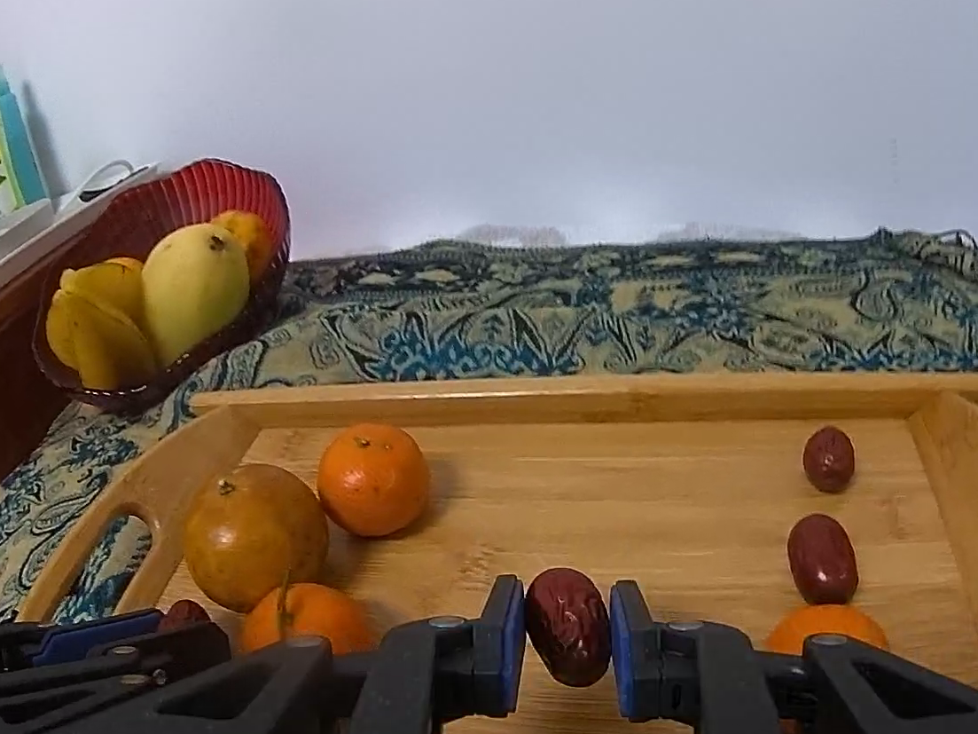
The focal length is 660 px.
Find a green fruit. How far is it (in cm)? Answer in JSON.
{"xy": [193, 272], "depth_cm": 34.5}
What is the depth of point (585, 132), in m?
0.506
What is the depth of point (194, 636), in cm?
16.6
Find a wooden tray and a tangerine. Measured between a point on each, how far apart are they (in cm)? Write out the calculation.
Wooden tray: pixel (671, 485), depth ≈ 24.3 cm
Tangerine: pixel (376, 480), depth ≈ 22.3 cm
Offset across the image ≈ 10.5 cm
Depth offset = 24.3 - 22.3 = 2.0 cm
Total distance = √(offset across the image² + depth offset²) = √(10.5² + 2.0²) = 10.7 cm
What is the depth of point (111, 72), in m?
0.500
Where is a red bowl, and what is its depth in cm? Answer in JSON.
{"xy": [208, 188], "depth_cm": 44.9}
